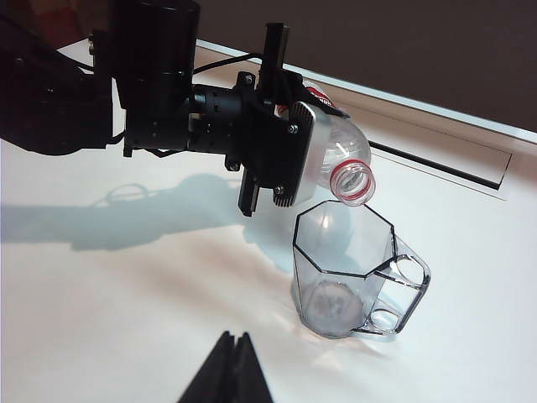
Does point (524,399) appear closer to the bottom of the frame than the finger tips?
yes
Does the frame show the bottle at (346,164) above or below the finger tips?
above
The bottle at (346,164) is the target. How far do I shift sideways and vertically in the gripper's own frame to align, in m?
right: 0.057 metres; down: 0.039 metres
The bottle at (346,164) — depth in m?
0.272 metres
